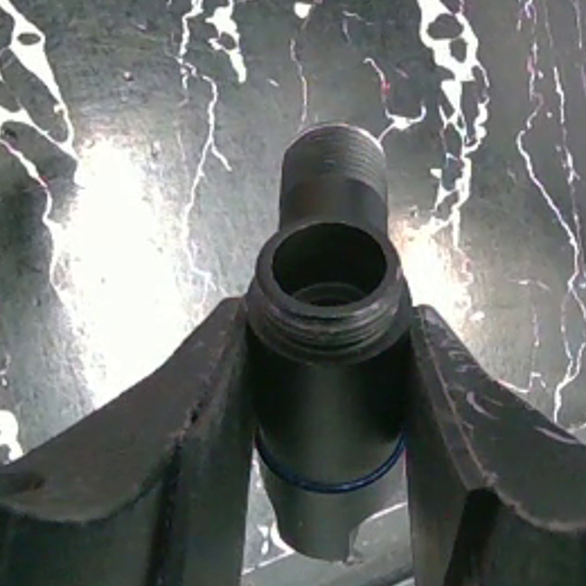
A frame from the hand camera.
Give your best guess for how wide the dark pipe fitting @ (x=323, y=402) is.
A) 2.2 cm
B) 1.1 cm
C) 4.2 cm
A
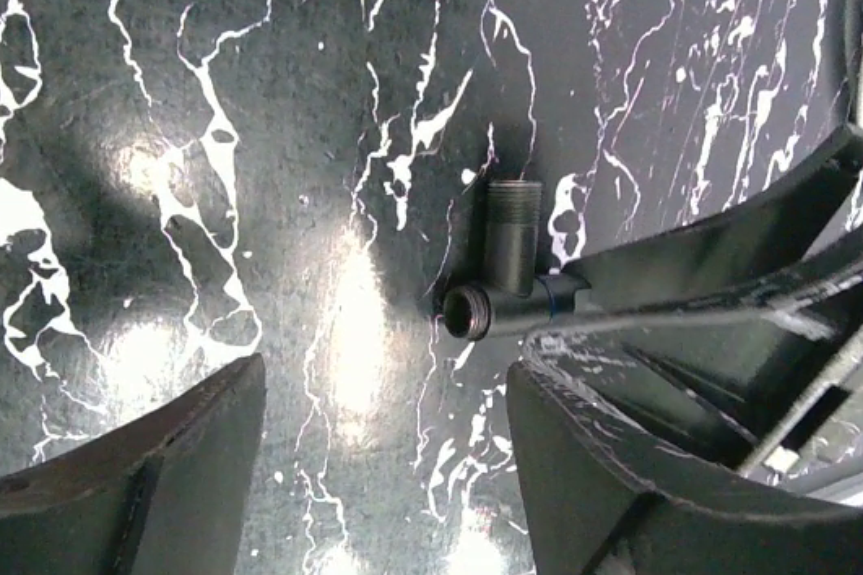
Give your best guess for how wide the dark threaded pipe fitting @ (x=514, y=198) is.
2.0 cm.
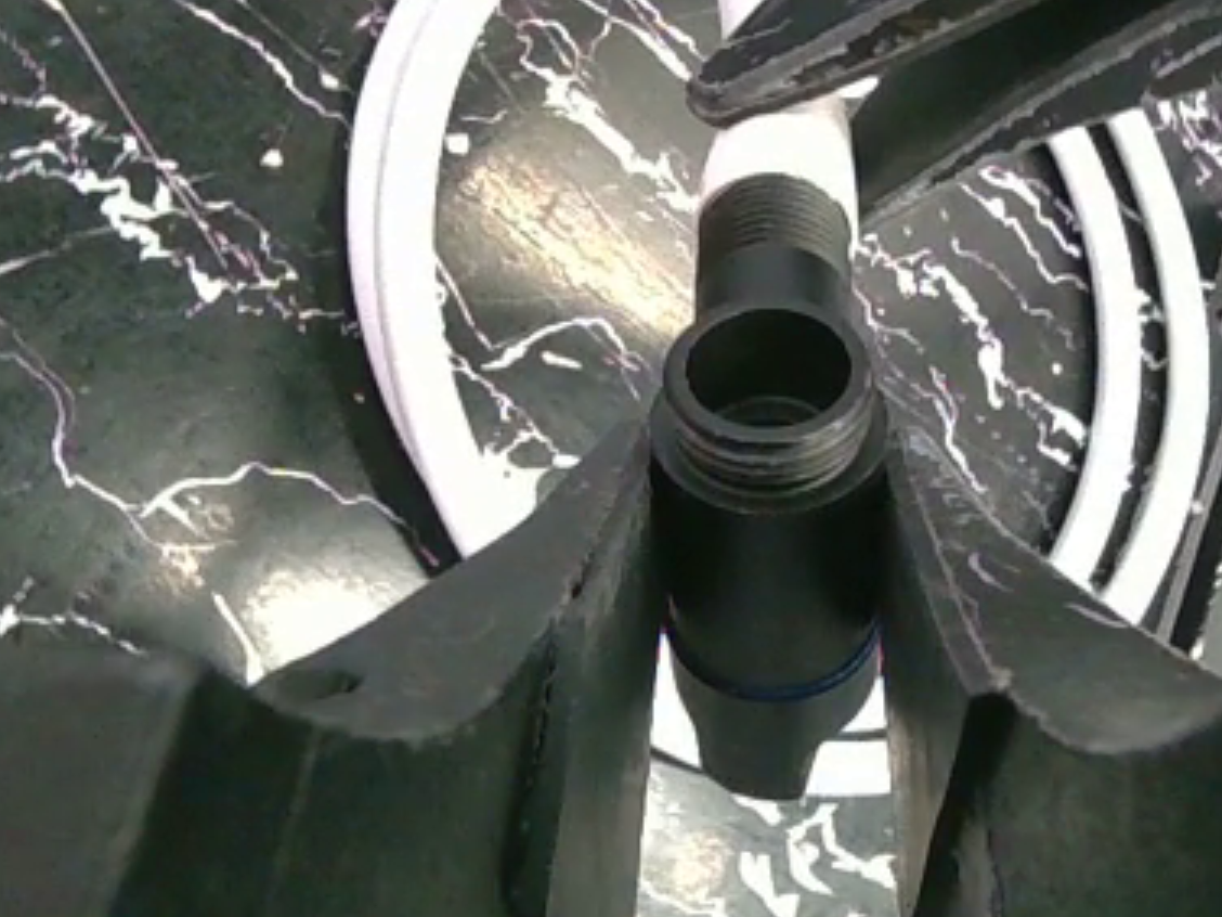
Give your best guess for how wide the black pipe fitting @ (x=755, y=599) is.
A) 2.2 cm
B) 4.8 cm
A
